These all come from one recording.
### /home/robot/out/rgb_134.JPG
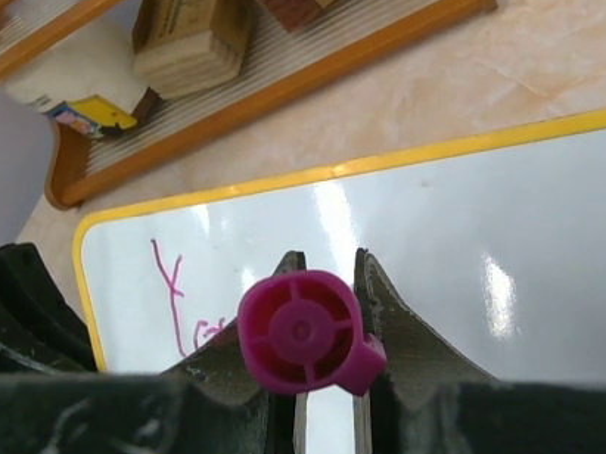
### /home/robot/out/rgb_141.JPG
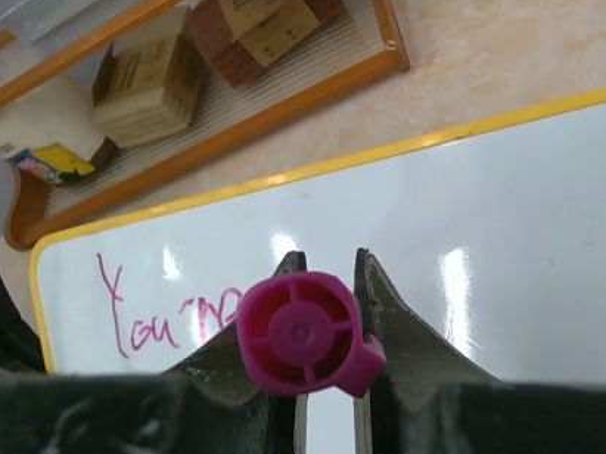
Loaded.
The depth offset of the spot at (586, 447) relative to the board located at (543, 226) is -6.9in.
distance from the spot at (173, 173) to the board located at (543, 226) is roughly 18.1in
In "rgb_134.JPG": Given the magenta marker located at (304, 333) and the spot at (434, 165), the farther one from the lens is the spot at (434, 165).
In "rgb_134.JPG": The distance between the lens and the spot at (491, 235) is 7.2in.
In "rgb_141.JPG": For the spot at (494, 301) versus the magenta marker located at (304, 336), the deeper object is the spot at (494, 301).
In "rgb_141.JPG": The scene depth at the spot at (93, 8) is 22.5in.
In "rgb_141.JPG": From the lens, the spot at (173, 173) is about 23.9in away.
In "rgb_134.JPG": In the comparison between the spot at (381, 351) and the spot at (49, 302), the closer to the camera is the spot at (381, 351).
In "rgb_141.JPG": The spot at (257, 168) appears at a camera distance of 22.2in.
